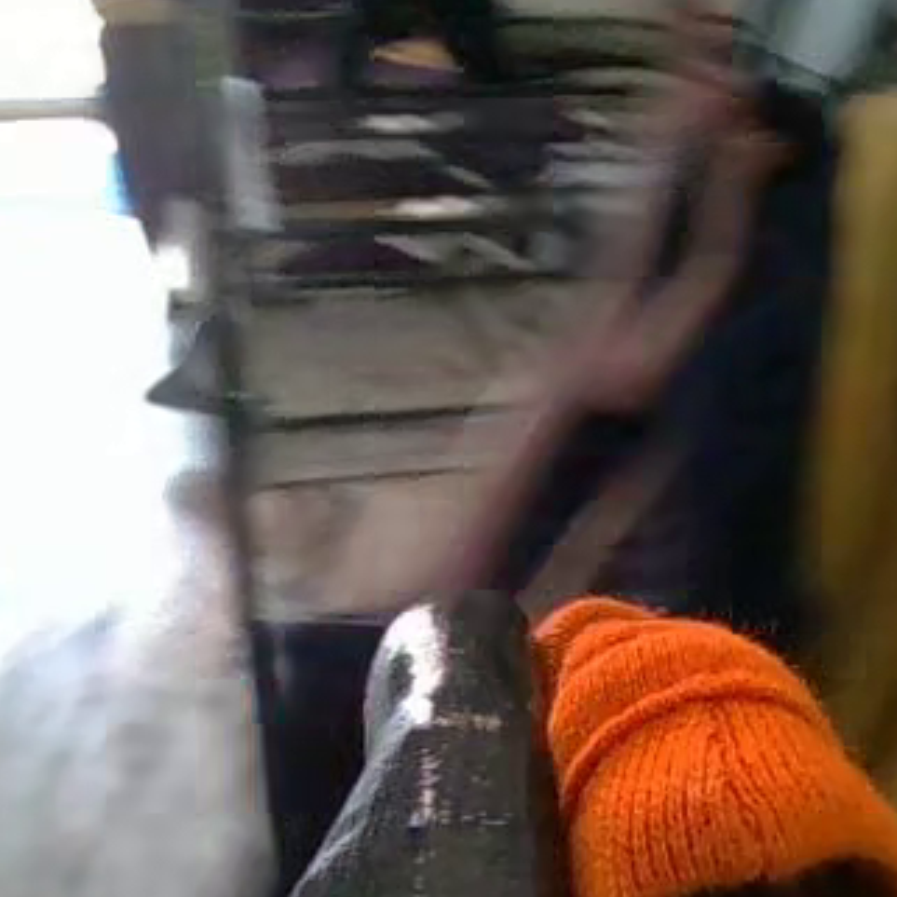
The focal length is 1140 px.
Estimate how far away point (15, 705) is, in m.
1.107
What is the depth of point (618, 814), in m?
0.064
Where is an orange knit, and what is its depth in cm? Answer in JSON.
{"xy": [722, 789], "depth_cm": 6.2}
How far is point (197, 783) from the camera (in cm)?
104.5
